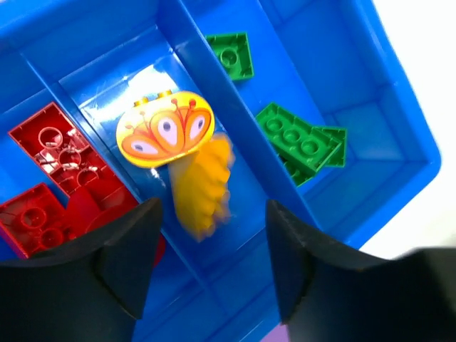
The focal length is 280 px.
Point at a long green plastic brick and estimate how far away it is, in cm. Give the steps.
Position in the image: (301, 142)
Edge pixels: (263, 109), (326, 161)
Apparent span = sqrt((326 - 263)**2 + (161 - 109)**2) = 82 px
True span ~ 6.3 cm
Distance from the camera = focal length * true span / apparent span = 280 * 6.3 / 82 = 21.5 cm
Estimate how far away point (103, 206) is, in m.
0.16
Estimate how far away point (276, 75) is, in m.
0.23
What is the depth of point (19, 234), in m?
0.16
